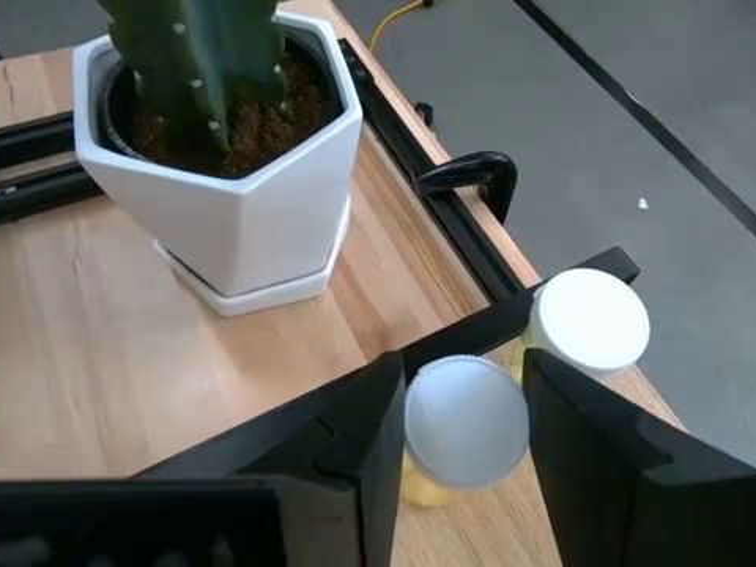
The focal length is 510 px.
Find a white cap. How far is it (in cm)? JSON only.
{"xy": [466, 410], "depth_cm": 10.0}
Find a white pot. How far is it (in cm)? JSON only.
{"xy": [249, 230], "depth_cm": 24.7}
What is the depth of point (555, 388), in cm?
8.5
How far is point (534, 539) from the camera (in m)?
0.283
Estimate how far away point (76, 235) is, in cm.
35.6
